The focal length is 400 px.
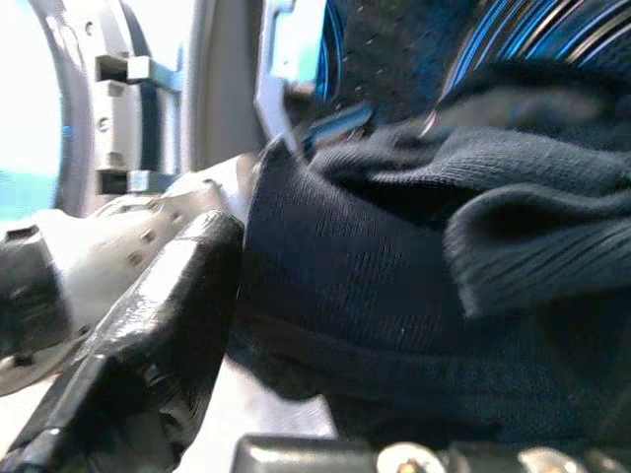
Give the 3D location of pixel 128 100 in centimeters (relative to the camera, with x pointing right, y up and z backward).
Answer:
(-12.4, 8.8, -26.1)

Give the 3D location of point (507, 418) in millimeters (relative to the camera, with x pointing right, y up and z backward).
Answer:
(46, -44, -94)

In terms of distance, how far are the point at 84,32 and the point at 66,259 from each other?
7.64 inches

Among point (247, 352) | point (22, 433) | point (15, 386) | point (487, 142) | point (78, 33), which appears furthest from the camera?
point (78, 33)

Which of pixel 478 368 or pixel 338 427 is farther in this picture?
pixel 338 427

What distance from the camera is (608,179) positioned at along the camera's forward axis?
66mm

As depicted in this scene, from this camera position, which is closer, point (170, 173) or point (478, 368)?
point (478, 368)

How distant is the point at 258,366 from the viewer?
0.347 ft

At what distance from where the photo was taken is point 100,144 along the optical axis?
260mm

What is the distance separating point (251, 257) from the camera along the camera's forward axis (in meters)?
0.093

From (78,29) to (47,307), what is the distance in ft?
0.697

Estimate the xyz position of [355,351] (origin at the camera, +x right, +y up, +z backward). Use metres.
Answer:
(0.009, -0.028, -0.092)

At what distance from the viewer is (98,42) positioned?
254 mm

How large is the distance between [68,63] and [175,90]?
0.248ft

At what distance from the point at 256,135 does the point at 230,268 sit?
0.231 metres

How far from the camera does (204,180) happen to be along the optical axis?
0.568ft

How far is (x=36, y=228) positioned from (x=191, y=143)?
14.8 cm

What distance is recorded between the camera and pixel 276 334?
96 millimetres

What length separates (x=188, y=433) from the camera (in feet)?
0.226

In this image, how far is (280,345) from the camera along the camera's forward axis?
9.7cm

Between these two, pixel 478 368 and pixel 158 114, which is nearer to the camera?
pixel 478 368

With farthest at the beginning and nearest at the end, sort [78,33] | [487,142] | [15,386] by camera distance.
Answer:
[78,33] → [15,386] → [487,142]
